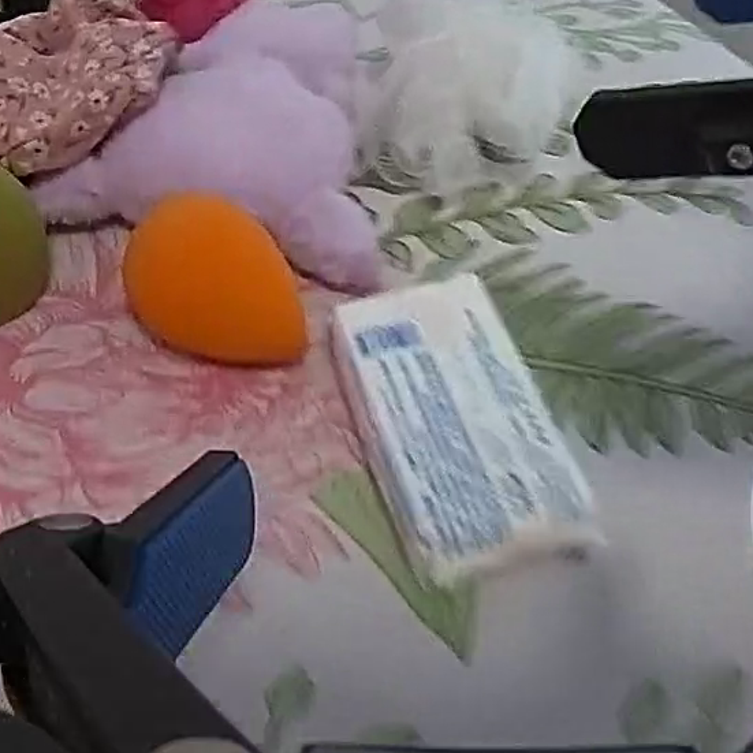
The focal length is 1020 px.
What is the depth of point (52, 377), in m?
0.252
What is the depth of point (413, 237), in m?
0.309
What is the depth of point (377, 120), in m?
0.313
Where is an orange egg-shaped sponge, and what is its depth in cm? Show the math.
Position in the image: (211, 278)
Endpoints: (123, 280), (297, 280)
Apparent size = 297 - 123 = 174 px
Physical size ≈ 4.5 cm
Depth = focal length · physical size / apparent size = 1020 · 4.5 / 174 = 26.4 cm
